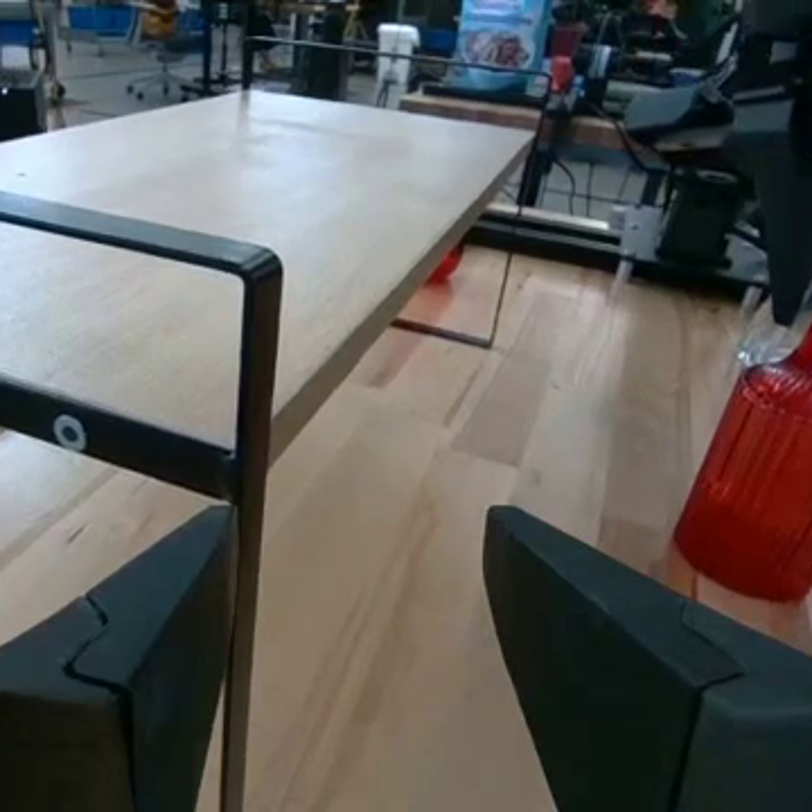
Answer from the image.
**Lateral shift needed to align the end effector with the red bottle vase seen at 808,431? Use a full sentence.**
Relative to the jaws, the side-to-side position of the red bottle vase seen at 808,431 is 183 mm to the right.

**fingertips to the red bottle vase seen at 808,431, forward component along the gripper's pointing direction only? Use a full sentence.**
Along where the gripper points, the separation between its tips and the red bottle vase seen at 808,431 is 164 mm.

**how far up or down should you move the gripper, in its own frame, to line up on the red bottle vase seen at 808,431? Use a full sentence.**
The up/down offset of the red bottle vase seen at 808,431 from the tool axis, in the gripper's frame, is 47 mm down.

